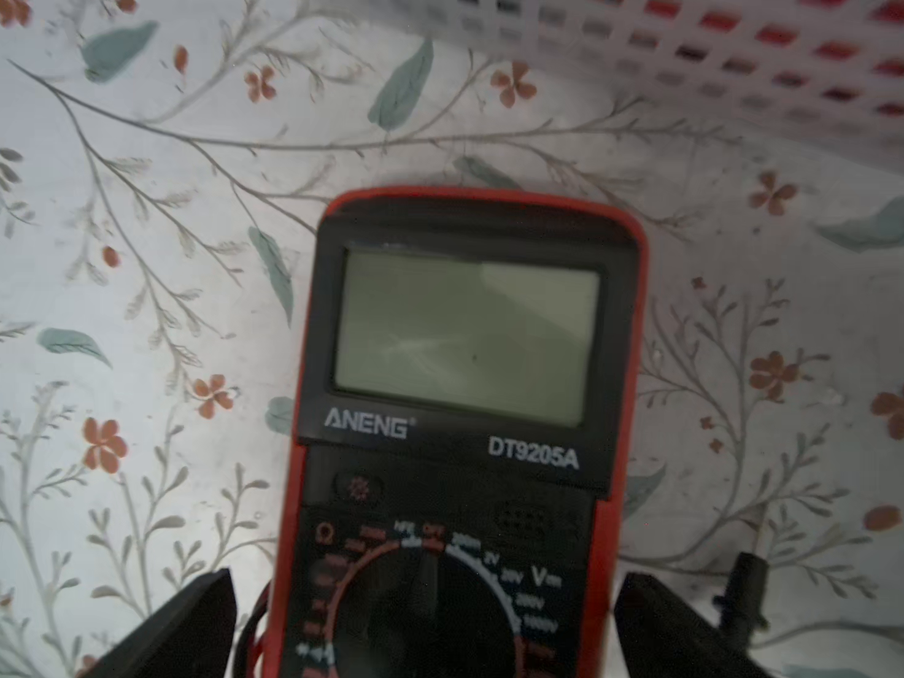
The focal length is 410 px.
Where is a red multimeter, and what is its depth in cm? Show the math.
Location: (453, 502)
Opposite edges: (292, 451), (622, 493)
Span in pixels = √((622 − 292)² + (493 − 451)²) = 333 px
True span ≈ 8.1 cm
Distance from the camera = focal length × true span ÷ span in pixels = 410 × 8.1 ÷ 333 = 10.0 cm
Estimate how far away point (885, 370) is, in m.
0.119
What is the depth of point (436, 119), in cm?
13.7
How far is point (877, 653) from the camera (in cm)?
11.8
